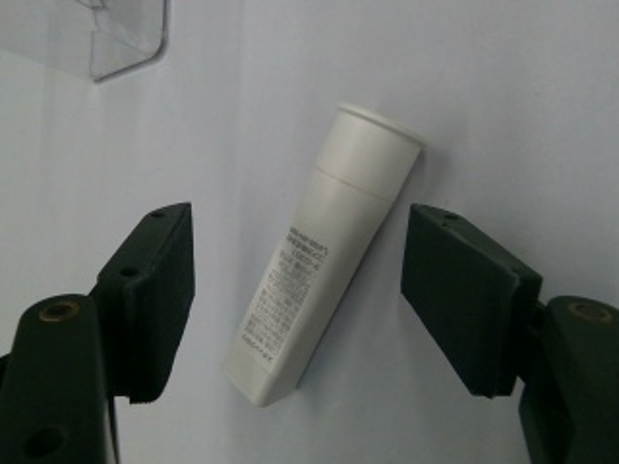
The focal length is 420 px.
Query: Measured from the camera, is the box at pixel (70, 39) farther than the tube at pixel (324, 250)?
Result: Yes
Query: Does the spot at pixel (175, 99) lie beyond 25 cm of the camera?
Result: No
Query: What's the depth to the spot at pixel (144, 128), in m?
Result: It's 0.187 m away.
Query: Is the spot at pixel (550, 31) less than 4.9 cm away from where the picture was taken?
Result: No
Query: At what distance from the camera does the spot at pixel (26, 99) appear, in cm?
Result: About 24.5 cm.
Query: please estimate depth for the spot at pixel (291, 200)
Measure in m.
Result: Looks like 0.146 m.
